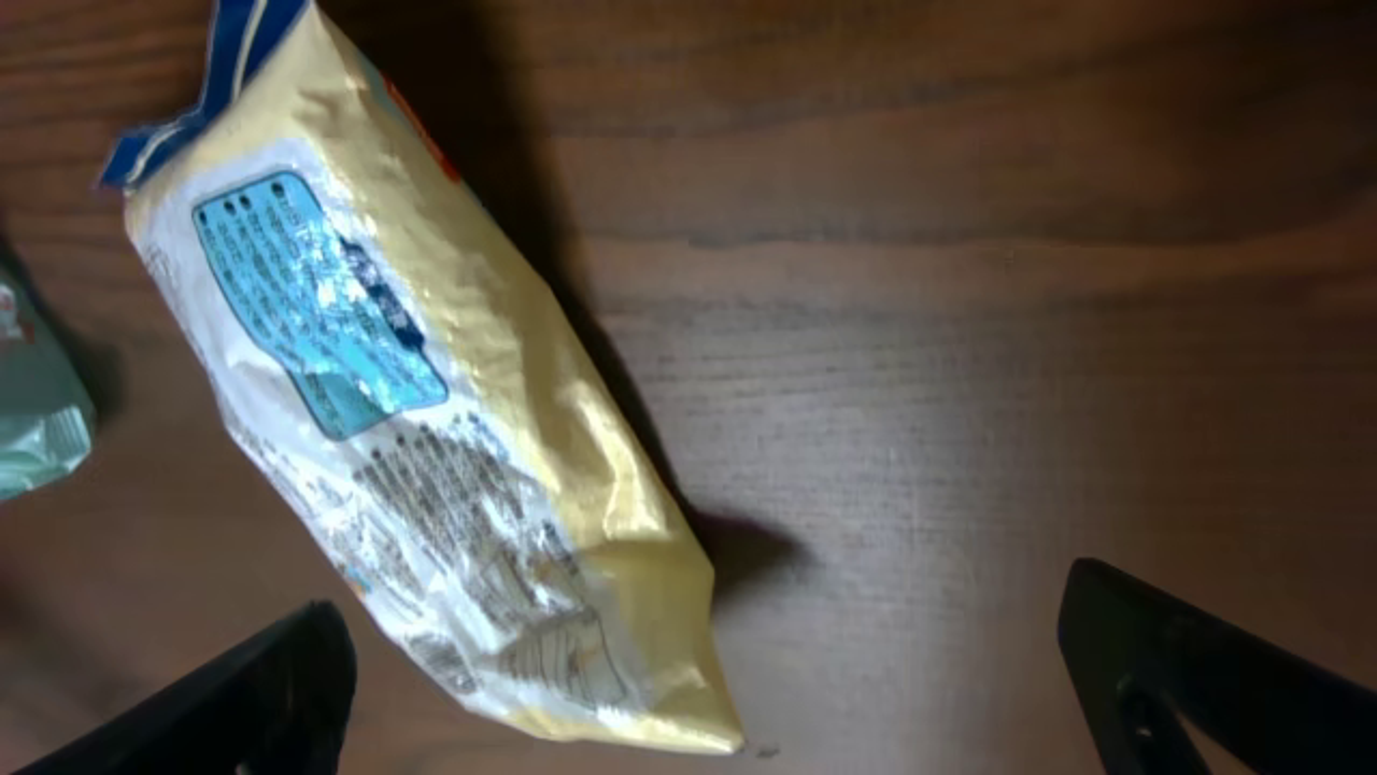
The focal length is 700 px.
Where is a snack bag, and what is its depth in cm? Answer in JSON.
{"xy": [418, 410], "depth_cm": 16.6}
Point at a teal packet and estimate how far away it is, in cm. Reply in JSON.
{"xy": [46, 401], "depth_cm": 24.4}
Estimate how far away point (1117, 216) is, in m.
0.14
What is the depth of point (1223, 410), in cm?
15.2
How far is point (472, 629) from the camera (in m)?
0.20
